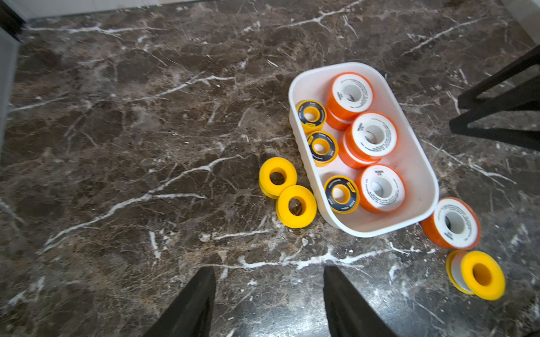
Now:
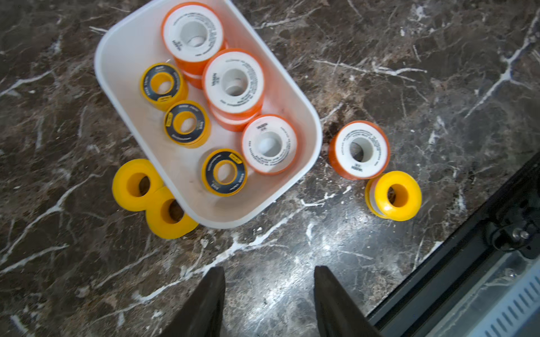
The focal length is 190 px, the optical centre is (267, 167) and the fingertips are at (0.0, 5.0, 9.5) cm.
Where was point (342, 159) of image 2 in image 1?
[438, 223]
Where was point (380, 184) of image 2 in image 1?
[468, 258]
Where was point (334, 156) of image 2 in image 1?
[431, 218]
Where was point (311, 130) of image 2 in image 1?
[428, 191]
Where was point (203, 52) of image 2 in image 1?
[355, 107]
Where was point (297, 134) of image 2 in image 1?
[406, 188]
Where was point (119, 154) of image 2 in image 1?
[261, 149]
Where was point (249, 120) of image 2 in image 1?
[371, 164]
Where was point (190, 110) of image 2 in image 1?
[326, 139]
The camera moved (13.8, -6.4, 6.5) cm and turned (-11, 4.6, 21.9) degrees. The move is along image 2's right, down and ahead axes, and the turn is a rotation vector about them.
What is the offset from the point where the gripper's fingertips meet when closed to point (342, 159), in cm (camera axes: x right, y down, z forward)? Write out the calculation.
Match in image 1: (438, 223)
Lens distortion: small
Corrected for the turn = (438, 223) rotated by (11, -4.6, -21.9) degrees = (413, 124)
Shift in x = 413 − 342 = 71 px
Pixels from centre = 413 − 267 = 146 px
Depth = (focal length × move right − pixels from centre × move ahead) / shift = (190 × 13.8 − 146 × 6.5) / 71 = (2622 − 949) / 71 = 1673 / 71 = 23.6 cm
Right of the camera = (x − centre x) × depth / focal length = (342 − 267) × 23.6 / 190 = 9.3 cm
Down from the camera = (y − centre y) × depth / focal length = (159 − 167) × 23.6 / 190 = -1.0 cm
From the fingertips = (right, down, depth) − fingertips = (9.3, -1.0, 23.6) − (0.0, 5.0, 9.5) = (9.3, -6.0, 14.1) cm
If I closed now, would that point be between the fingertips? no
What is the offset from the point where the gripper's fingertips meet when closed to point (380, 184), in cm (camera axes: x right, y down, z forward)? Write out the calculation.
Match in image 1: (468, 258)
Lens distortion: small
Corrected for the turn = (468, 258) rotated by (11, -4.6, -21.9) degrees = (443, 144)
Shift in x = 443 − 380 = 63 px
Pixels from centre = 443 − 267 = 176 px
Depth = (focal length × move right − pixels from centre × move ahead) / shift = (190 × 13.8 − 176 × 6.5) / 63 = (2622 − 1144) / 63 = 1478 / 63 = 23.5 cm
Right of the camera ≈ 14.0 cm
Down from the camera ≈ 1.9 cm
From the fingertips = (right, down, depth) − fingertips = (14.0, 1.9, 23.5) − (0.0, 5.0, 9.5) = (14.0, -3.1, 14.0) cm
If I closed now, would that point be between the fingertips? no
